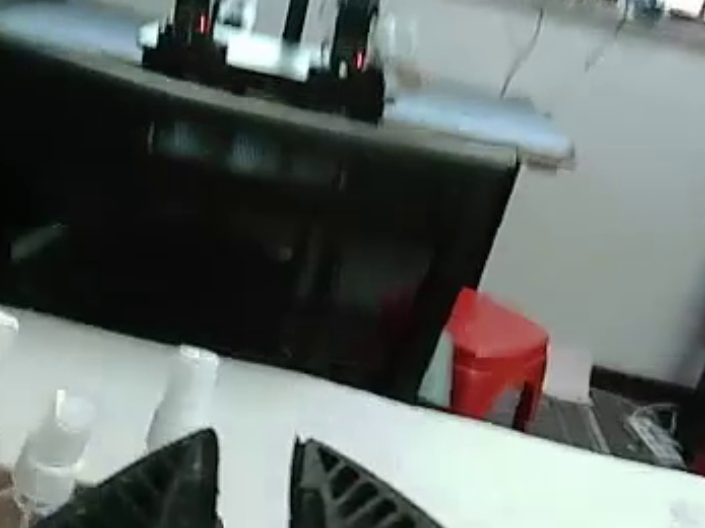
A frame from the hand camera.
am i right that the surface at x=584, y=492 is further from camera than the surface at x=551, y=283

Nope

am i right that the surface at x=340, y=55 is further from camera than the surface at x=27, y=506

Yep

am i right that the surface at x=592, y=242 is further from camera than the surface at x=387, y=189

Yep

Can you estimate how far the surface at x=340, y=55 is from the surface at x=584, y=492?

I get 0.79 m.

Could you estimate how far the surface at x=230, y=63 is from the camera?

I'd say 1.25 m.

How far does the surface at x=551, y=283 sit from the surface at x=230, y=63?

Approximately 1.17 m.

